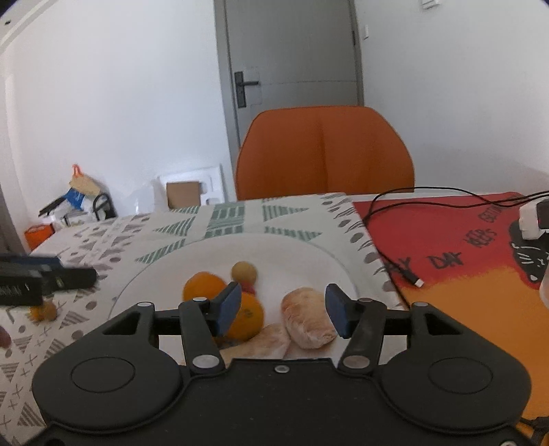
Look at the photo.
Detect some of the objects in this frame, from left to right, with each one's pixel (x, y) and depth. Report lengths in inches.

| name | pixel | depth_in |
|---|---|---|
| brown cardboard box | [179, 195] | 63.3 |
| orange fruit | [207, 285] | 7.8 |
| small brown round fruit | [241, 272] | 9.3 |
| orange fruit | [248, 322] | 6.9 |
| brown bread roll | [273, 342] | 6.6 |
| white round plate | [283, 265] | 9.6 |
| gray door | [291, 53] | 51.0 |
| brown bread roll | [307, 321] | 6.9 |
| orange chair | [348, 150] | 26.3 |

